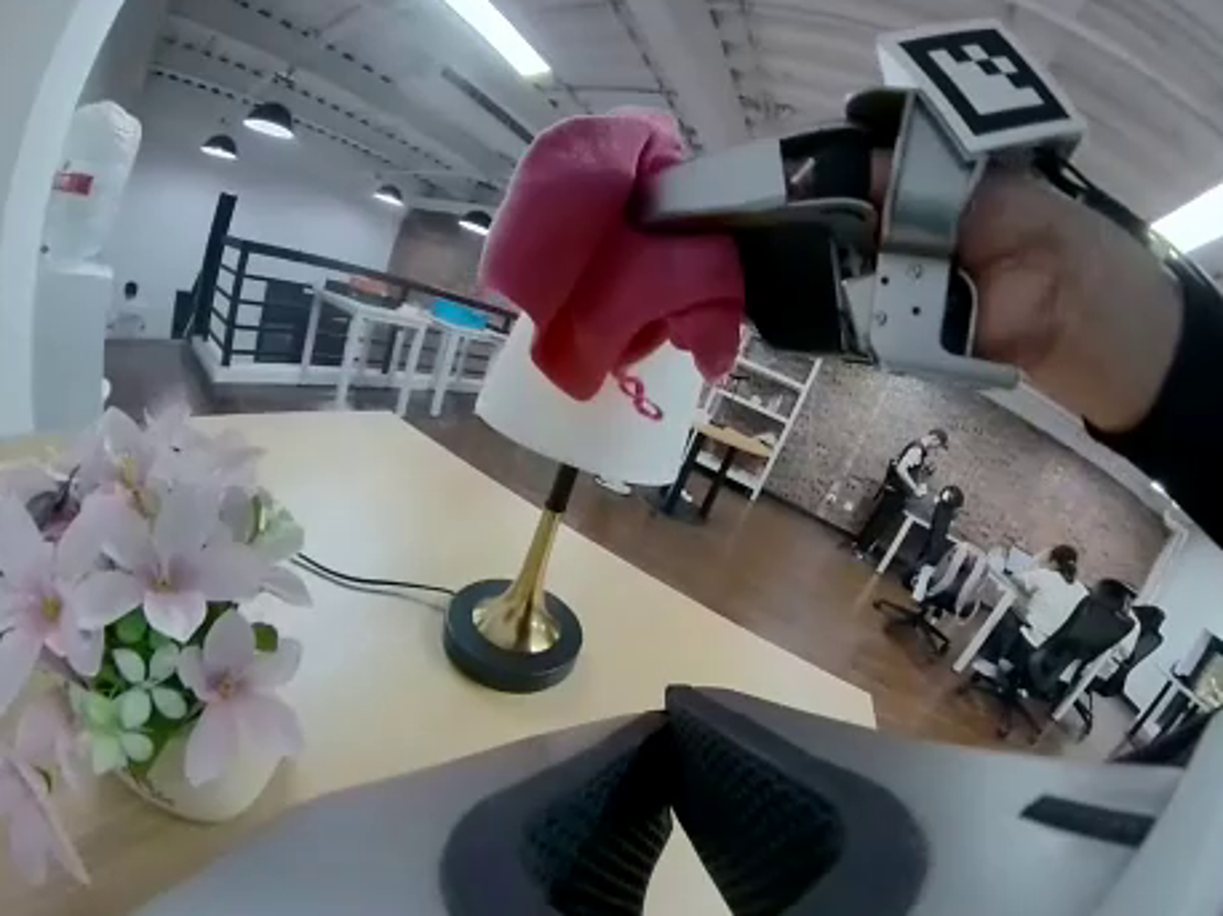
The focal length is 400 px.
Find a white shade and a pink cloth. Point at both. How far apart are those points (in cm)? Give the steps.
White shade: pixel (610, 436), depth ≈ 24.1 cm
Pink cloth: pixel (602, 287), depth ≈ 17.3 cm
Gap in the image plane ≈ 6.1 cm
Depth gap = 24.1 − 17.3 = 6.8 cm
Straight-line distance = √(gap in the image plane² + depth gap²) = √(6.1² + 6.8²) = 9.1 cm
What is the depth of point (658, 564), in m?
2.366
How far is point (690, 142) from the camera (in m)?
2.743
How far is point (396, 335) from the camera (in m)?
2.942
